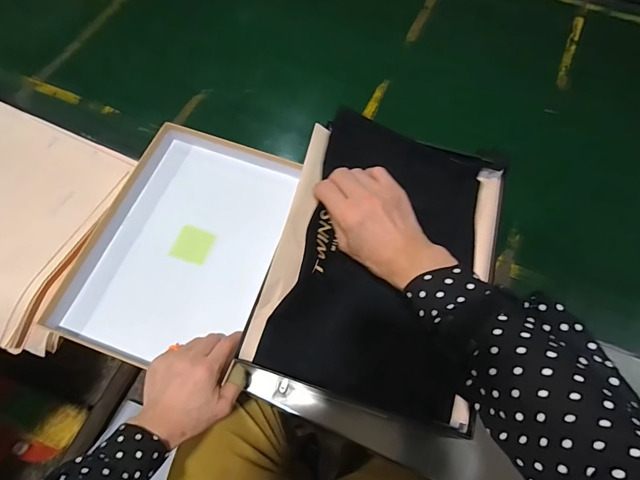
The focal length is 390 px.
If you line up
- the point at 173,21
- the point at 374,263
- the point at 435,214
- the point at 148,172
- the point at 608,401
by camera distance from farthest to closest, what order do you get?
the point at 173,21
the point at 148,172
the point at 435,214
the point at 374,263
the point at 608,401

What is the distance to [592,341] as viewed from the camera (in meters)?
0.304

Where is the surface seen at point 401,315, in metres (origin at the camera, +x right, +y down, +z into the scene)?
(0.093, 0.086, 0.443)

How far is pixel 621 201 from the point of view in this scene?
691 mm

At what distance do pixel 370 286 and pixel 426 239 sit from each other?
0.326 ft

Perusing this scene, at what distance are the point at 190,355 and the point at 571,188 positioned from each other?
29.35 inches

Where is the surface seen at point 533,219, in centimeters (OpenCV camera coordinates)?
(43.6, -4.1, 79.1)

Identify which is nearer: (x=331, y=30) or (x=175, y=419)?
(x=175, y=419)

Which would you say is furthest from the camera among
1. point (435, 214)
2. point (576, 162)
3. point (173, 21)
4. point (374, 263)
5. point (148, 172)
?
point (173, 21)

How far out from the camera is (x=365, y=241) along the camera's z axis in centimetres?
36.8

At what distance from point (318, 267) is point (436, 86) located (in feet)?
1.970

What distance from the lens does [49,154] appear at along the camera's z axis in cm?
59.4

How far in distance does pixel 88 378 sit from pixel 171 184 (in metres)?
0.970

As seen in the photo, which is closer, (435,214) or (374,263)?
(374,263)

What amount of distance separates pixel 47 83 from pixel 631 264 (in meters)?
1.082

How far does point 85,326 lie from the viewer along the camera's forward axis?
509 millimetres

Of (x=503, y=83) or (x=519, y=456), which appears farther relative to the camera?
(x=503, y=83)

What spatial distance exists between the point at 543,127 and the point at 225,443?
2.672ft

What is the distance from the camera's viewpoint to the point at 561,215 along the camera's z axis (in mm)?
759

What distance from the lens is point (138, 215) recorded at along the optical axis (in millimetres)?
572

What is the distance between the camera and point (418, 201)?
19.10 inches

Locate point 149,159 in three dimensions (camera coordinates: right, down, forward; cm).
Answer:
(-25.5, -12.0, 58.2)

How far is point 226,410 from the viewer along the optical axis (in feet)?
1.396
